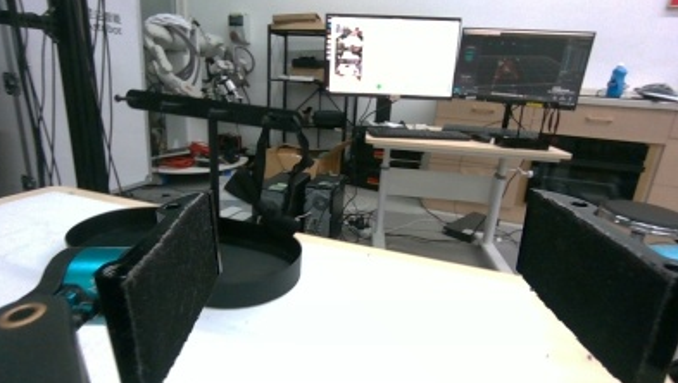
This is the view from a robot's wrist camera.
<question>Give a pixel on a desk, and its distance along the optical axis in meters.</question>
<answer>[464, 144], 1.53 meters</answer>
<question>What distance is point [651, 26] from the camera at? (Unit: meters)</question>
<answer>About 2.52 meters from the camera.</answer>
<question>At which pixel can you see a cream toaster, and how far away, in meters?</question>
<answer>I can't tell, because I don't see any cream toaster.</answer>
